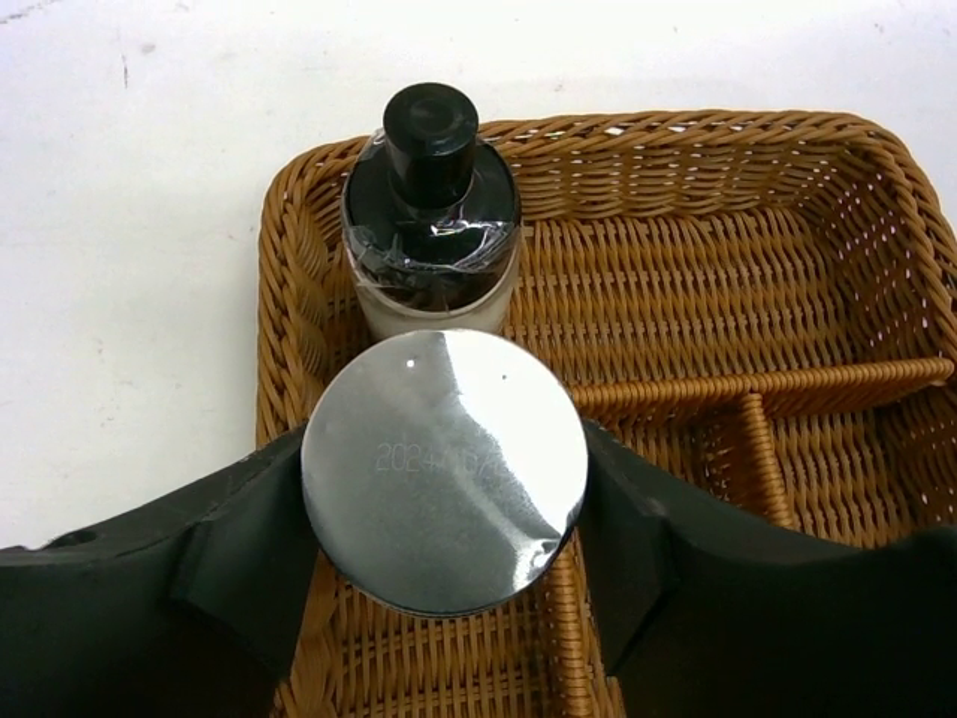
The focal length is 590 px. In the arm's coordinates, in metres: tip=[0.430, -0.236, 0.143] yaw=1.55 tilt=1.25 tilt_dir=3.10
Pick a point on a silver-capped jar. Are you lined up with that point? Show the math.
Silver-capped jar: at (443, 471)
Going straight down, the gripper lands at: (448, 432)
Gap right in the picture ≈ -0.002 m
Gap up in the picture ≈ -0.016 m
Picture right, in the arm's axes = (cos(yaw), sin(yaw)) = (cos(1.55), sin(1.55)) = (0.021, 1.000)
Picture up, in the arm's axes = (-sin(yaw), cos(yaw)) = (-1.000, 0.021)
Move = gap right × picture right + gap up × picture up = -0.002 × (0.021, 1.000) + (-0.016) × (-1.000, 0.021) = (0.016, -0.002) m
Target = tip + move = (0.430, -0.236) + (0.016, -0.002) = (0.446, -0.238) m
Distance to move = √(0.016² + (-0.002)²) = 0.016 m
Lined up (within 0.02 m)? 0.016 < 0.02, so yes
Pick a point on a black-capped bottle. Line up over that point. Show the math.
Black-capped bottle: at (431, 210)
Going straight down, the gripper lands at: (448, 432)
Gap right in the picture ≈ -0.006 m
Gap up in the picture ≈ 0.066 m
Picture right, in the arm's axes = (cos(yaw), sin(yaw)) = (cos(1.55), sin(1.55)) = (0.021, 1.000)
Picture up, in the arm's axes = (-sin(yaw), cos(yaw)) = (-1.000, 0.021)
Move = gap right × picture right + gap up × picture up = -0.006 × (0.021, 1.000) + 0.066 × (-1.000, 0.021) = (-0.066, -0.005) m
Target = tip + move = (0.430, -0.236) + (-0.066, -0.005) = (0.364, -0.241) m
Distance to move = √((-0.066)² + (-0.005)²) = 0.066 m
Already lined up (within 0.02 m)? 0.066 ≥ 0.02, so no
